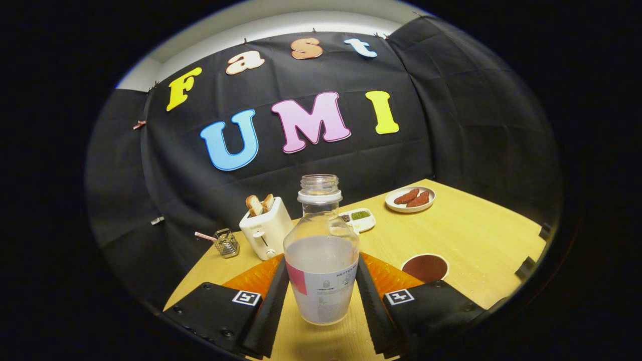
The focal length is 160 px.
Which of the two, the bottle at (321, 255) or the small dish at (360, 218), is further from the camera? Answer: That would be the small dish.
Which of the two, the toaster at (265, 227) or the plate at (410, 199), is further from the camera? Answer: That would be the plate.
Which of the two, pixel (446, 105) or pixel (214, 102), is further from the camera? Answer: That would be pixel (446, 105).
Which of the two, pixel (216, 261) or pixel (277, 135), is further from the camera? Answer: That would be pixel (277, 135).
